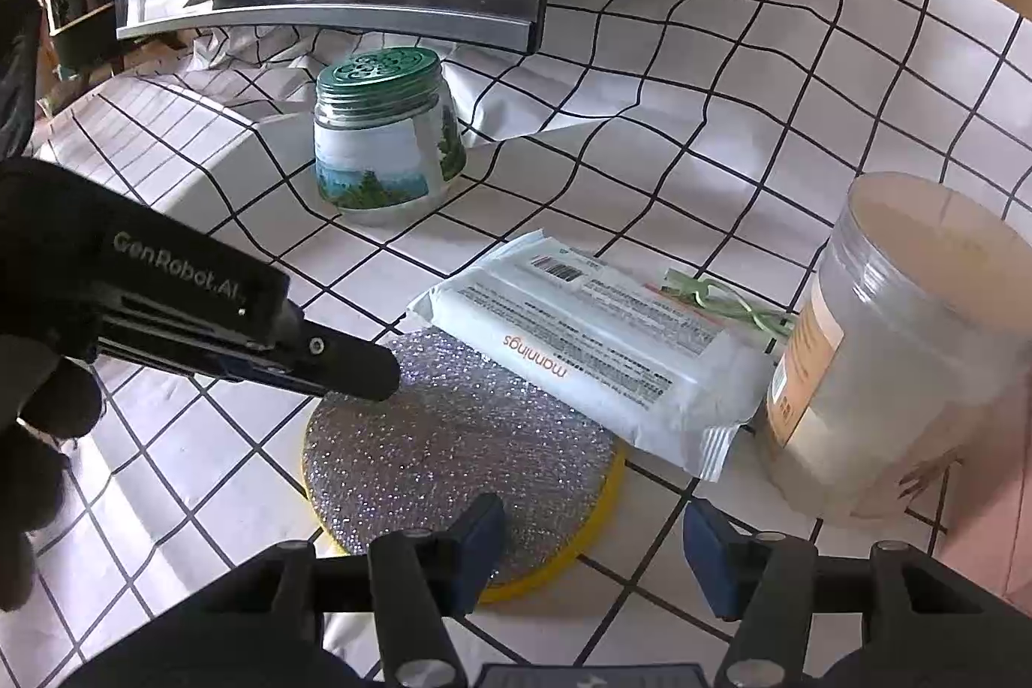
Operator: Pulling the tan-labelled jar at (906,352) toward the side edge of the photo it's farthest from: right or left?
Robot: left
Operator: Moving from the white wipes pack to the tan-labelled jar at (906,352), does the horizontal pixel coordinate increase?
Robot: yes
Operator: If a horizontal line sweeps up the photo from its bottom edge, which would it touch first, the tan-labelled jar at (906,352) or the green-lidded jar at (384,133)?
Robot: the tan-labelled jar
Operator: From the camera's angle, does the green-lidded jar at (384,133) head right if it's pushed away from the white wipes pack?
Robot: no
Operator: Taking the top-left corner as the origin, which would have the maximum y pixel coordinate, the white wipes pack or the green-lidded jar at (384,133)?
Robot: the white wipes pack
